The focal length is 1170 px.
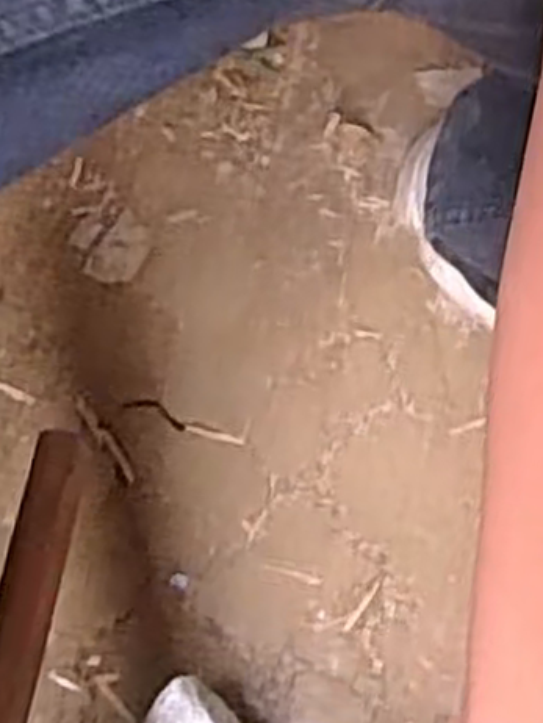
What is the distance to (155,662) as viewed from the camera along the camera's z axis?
0.575 m

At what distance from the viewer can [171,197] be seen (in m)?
0.656

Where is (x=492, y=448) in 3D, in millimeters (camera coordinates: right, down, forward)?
(63, 25, 327)

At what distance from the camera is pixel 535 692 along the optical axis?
331 millimetres

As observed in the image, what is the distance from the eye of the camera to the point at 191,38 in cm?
36.0

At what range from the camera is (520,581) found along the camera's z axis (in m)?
0.321

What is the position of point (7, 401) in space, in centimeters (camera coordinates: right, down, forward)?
(-13.7, 2.2, 63.0)

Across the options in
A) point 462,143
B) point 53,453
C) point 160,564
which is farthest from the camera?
point 160,564

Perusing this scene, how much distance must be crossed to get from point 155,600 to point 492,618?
0.279 meters

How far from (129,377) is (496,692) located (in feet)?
1.078

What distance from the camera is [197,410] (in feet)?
2.024

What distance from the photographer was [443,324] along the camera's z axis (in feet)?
2.038

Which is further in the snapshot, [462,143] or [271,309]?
[271,309]

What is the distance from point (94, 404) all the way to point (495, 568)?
33.0 cm

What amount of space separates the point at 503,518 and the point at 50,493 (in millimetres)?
208

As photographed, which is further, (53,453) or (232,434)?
(232,434)

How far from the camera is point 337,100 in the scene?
0.663m

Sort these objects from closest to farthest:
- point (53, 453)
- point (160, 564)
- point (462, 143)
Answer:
point (53, 453) → point (462, 143) → point (160, 564)

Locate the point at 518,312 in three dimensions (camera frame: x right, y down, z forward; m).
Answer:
(0.063, -0.012, 0.297)

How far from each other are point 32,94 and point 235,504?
0.285 m

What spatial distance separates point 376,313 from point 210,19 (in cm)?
28.8

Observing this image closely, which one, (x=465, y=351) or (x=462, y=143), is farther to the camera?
(x=465, y=351)

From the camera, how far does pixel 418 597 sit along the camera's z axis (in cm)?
57.9
